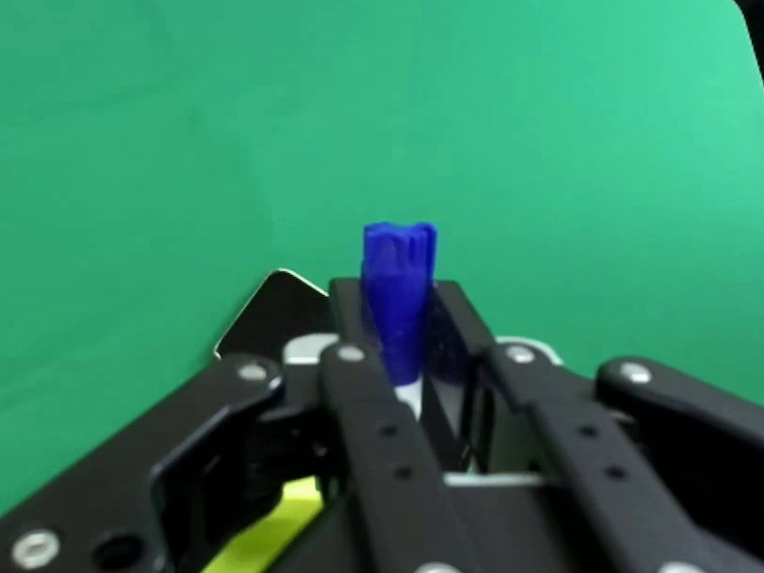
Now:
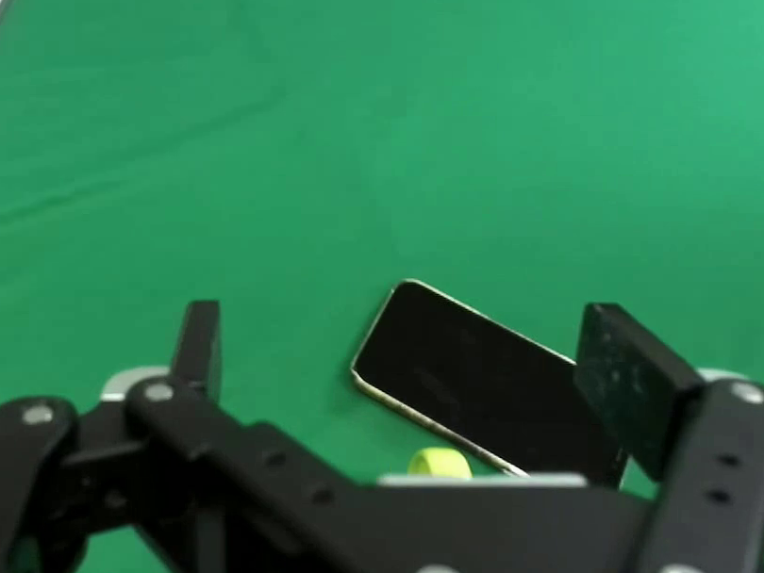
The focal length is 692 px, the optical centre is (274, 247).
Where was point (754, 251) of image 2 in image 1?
[599, 272]
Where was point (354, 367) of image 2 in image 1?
[218, 347]
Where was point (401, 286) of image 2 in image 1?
[274, 274]
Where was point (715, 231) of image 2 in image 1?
[567, 251]
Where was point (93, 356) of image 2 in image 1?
out of view
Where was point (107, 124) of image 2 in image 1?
out of view
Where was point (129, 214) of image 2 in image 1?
[2, 177]
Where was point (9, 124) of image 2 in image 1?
out of view
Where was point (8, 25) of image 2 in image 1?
out of view
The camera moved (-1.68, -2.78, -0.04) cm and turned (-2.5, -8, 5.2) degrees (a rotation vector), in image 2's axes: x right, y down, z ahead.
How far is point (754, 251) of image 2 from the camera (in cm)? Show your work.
Same point in image 1: (599, 272)
Lens distortion: small
Corrected for the turn = (599, 272) rotated by (2.5, 8, -5.2) degrees = (726, 206)
Shift in y = 206 − 251 = -45 px
Pixels from centre = 206 − 247 = -41 px
Depth = (focal length × move down − pixels from centre × move ahead) / shift = (692 × (-2.78) − (-41) × (-0.04)) / (-45) = (-1923.76 − 1.64) / (-45) = -1925.4 / (-45) = 42.8 cm
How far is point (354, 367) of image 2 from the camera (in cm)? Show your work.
Same point in image 1: (218, 347)
Lens distortion: small
Corrected for the turn = (218, 347) rotated by (2.5, 8, -5.2) degrees = (323, 317)
Shift in y = 317 − 367 = -50 px
Pixels from centre = 317 − 247 = 70 px
Depth = (focal length × move down − pixels from centre × move ahead) / shift = (692 × (-2.78) − 70 × (-0.04)) / (-50) = (-1923.76 − (-2.8)) / (-50) = -1920.96 / (-50) = 38.4 cm
